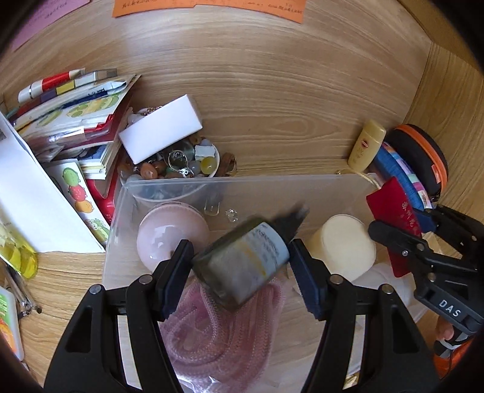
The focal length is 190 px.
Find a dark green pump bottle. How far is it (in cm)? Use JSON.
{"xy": [245, 260], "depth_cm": 9.2}
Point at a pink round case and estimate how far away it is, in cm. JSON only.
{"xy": [169, 229], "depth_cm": 11.9}
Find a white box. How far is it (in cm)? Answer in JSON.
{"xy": [163, 129], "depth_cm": 14.0}
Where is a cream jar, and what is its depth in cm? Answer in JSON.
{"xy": [348, 245], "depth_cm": 12.0}
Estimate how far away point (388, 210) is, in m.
0.107
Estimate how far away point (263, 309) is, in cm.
10.9
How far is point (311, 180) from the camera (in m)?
0.158
